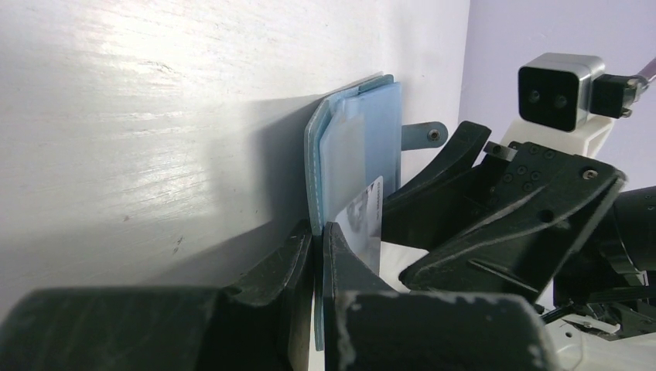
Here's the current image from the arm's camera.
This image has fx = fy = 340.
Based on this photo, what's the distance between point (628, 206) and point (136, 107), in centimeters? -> ~28.2 cm
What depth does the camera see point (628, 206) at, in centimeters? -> ~22.0 cm
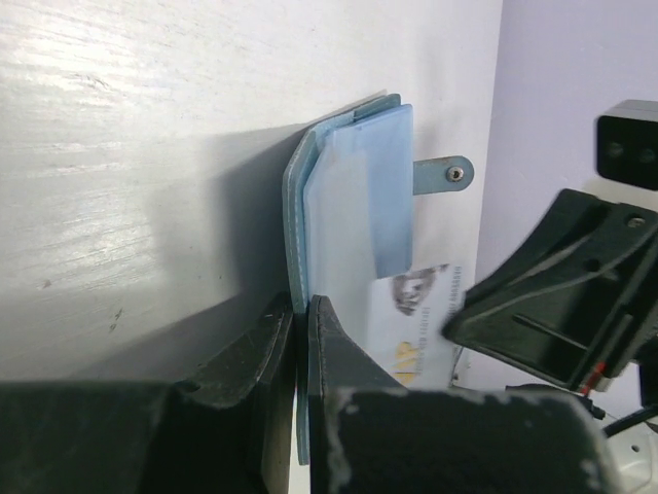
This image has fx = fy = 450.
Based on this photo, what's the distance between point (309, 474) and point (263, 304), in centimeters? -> ~9.8 cm
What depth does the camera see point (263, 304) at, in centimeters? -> ~15.6 cm
